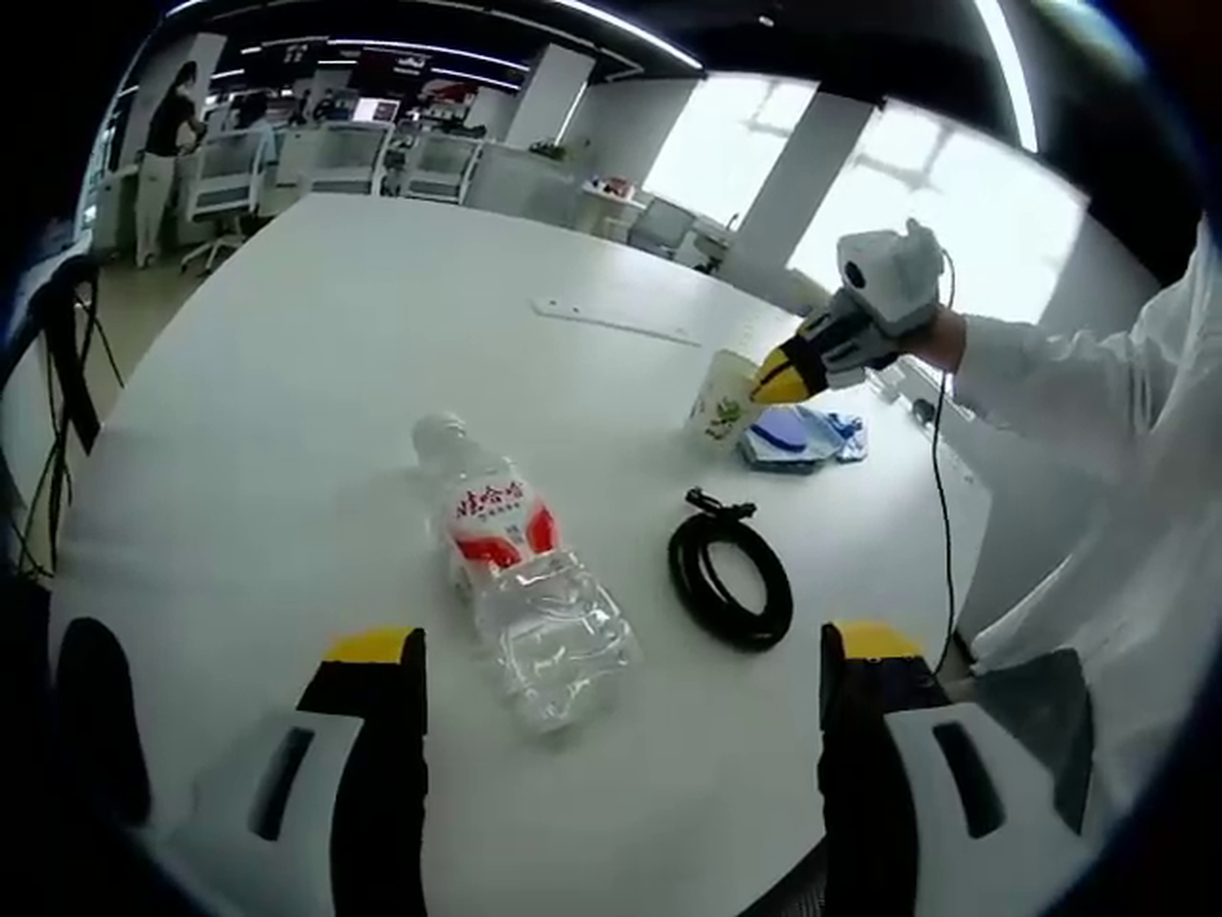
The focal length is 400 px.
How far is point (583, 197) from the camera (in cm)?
303.9
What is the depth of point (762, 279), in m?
2.816
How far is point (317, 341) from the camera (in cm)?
26.6
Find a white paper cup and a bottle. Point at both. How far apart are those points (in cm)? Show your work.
White paper cup: at (722, 411), depth ≈ 34.8 cm
Bottle: at (558, 639), depth ≈ 15.1 cm
Difference across the image ≈ 16.1 cm
Depth difference = 34.8 - 15.1 = 19.7 cm
Total distance = sqrt(difference across the image^2 + depth difference^2) = sqrt(16.1^2 + 19.7^2) = 25.4 cm
